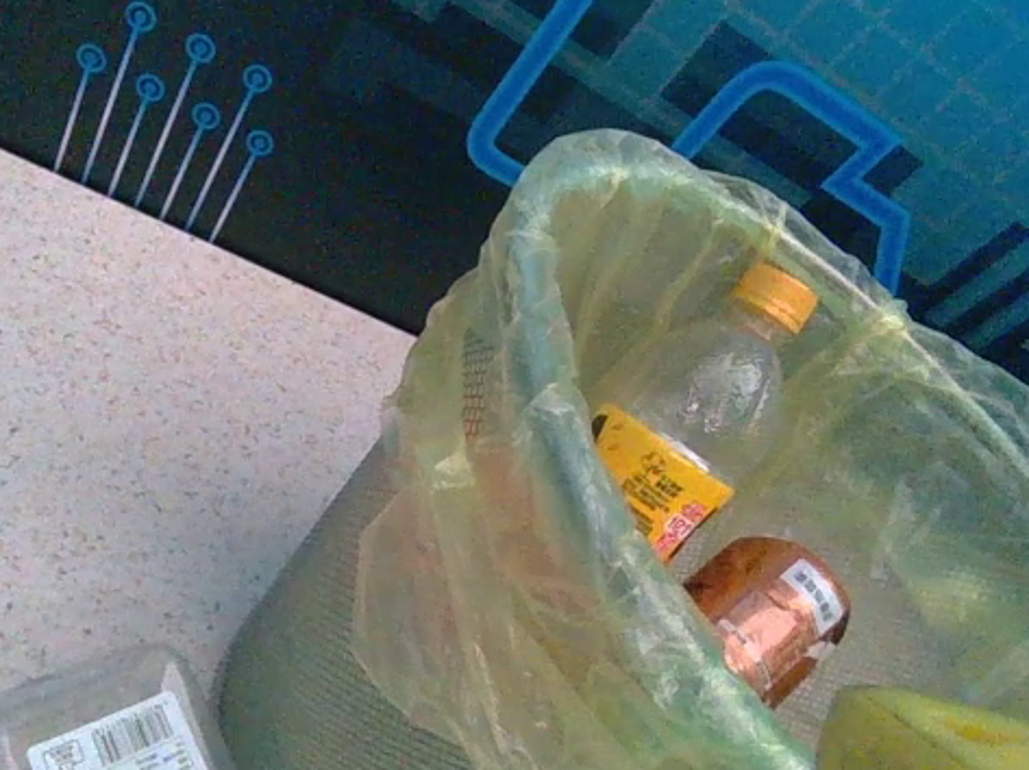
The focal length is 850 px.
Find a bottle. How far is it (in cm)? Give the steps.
Position in the image: (686, 418)
Opposite edges: (658, 342), (765, 453)
Apparent size = √((765 - 658)² + (453 - 342)²) = 154 px
Actual size ≈ 6.2 cm
Distance from the camera = focal length · actual size / apparent size = 850 · 6.2 / 154 = 34.2 cm
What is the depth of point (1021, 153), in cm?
52.5
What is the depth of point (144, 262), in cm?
54.9
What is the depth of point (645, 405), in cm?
33.5
